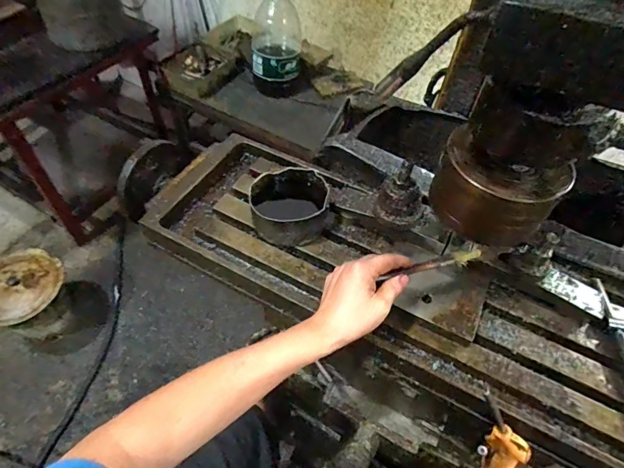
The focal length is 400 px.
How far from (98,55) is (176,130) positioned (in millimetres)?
584

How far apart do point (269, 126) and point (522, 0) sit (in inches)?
53.43

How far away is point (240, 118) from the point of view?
1510 mm

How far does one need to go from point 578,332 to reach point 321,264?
0.334m

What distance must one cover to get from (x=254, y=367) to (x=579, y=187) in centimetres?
63.4

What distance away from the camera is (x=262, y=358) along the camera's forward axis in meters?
0.375

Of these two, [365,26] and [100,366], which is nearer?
[100,366]

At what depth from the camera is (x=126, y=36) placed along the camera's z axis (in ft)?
4.412

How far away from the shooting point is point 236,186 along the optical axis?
0.641 metres

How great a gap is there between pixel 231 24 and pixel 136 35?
0.516 meters

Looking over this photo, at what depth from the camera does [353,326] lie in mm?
398

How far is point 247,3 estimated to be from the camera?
183.3 centimetres

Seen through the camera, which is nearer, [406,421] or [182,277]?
[406,421]

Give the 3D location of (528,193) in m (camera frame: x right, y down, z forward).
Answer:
(0.206, -0.039, 0.390)

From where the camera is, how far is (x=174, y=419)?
326mm

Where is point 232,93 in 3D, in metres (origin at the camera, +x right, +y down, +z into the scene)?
(-0.329, -0.581, 1.653)

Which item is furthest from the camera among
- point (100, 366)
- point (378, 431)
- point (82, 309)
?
point (82, 309)

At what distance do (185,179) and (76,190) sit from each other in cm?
150.9

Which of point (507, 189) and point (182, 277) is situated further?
point (182, 277)

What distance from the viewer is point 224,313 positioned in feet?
4.864

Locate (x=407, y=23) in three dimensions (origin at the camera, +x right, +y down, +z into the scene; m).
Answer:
(0.358, -0.795, 1.527)

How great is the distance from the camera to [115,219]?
167.9 centimetres

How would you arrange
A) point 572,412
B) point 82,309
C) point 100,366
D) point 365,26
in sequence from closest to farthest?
1. point 572,412
2. point 100,366
3. point 82,309
4. point 365,26
